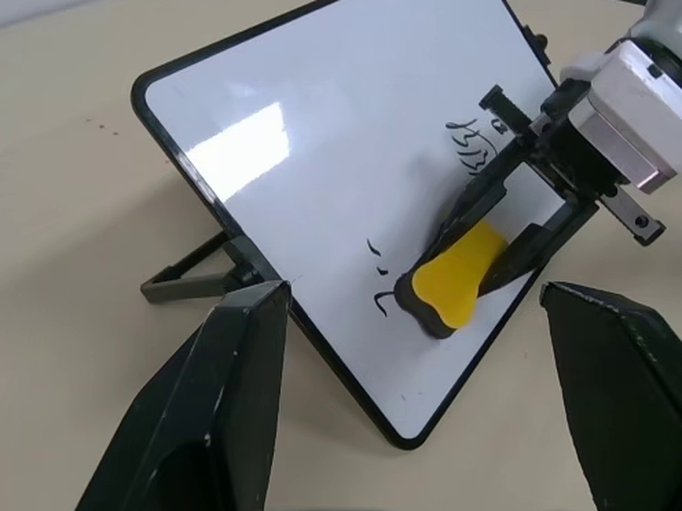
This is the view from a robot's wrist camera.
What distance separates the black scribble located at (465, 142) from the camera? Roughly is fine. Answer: 12 inches
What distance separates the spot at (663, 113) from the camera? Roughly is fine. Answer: 7 inches
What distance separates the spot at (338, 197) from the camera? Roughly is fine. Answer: 10 inches
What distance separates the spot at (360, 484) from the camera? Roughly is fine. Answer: 9 inches
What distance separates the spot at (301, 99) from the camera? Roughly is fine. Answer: 10 inches
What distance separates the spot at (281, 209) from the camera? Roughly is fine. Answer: 9 inches
